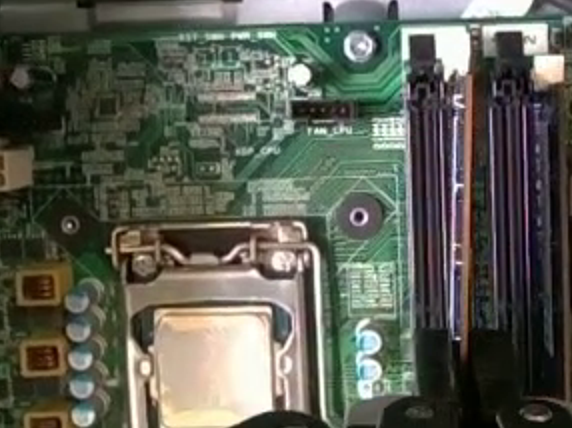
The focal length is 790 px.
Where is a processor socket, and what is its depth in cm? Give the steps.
Location: (225, 301)
Opposite edges: (129, 346), (314, 326)
Apparent size = sqrt((314 - 129)^2 + (346 - 326)^2) = 186 px
True size ≈ 4.8 cm
Distance = focal length * true size / apparent size = 790 * 4.8 / 186 = 20.4 cm
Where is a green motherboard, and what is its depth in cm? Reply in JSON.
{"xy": [7, 217], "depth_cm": 20.4}
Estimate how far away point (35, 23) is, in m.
0.207
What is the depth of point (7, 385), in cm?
20.5
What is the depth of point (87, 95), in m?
0.203
